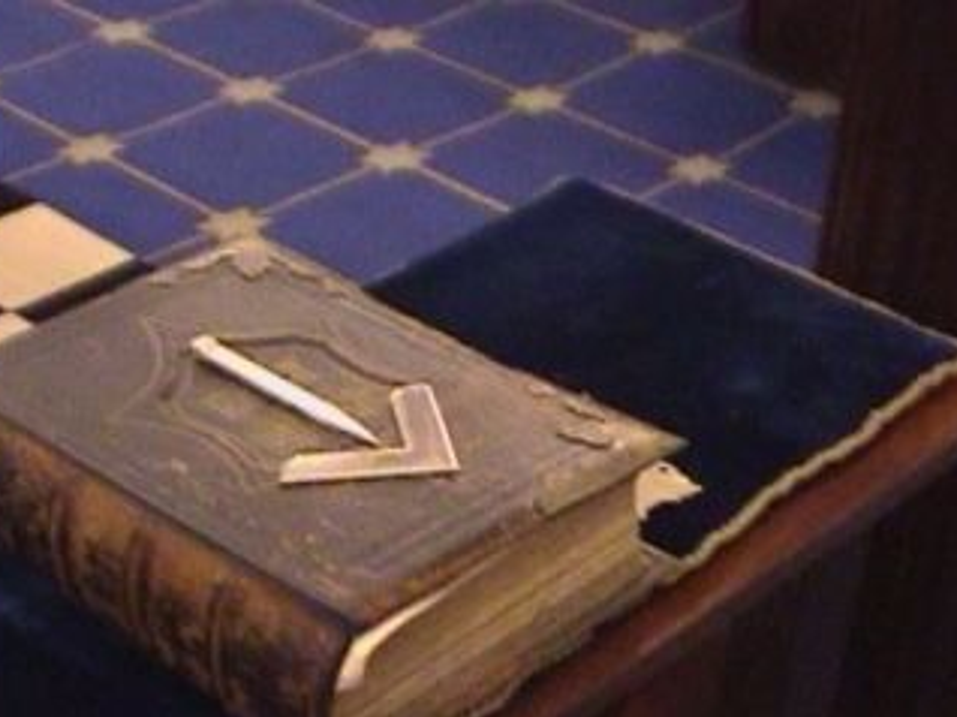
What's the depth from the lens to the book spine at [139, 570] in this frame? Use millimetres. 1798
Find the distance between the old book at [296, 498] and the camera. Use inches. 71.1
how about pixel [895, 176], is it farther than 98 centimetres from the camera yes
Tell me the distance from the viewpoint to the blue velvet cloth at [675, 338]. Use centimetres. 209.7
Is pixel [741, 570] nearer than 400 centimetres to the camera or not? yes
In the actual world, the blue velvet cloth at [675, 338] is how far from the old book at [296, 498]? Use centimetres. 37.6
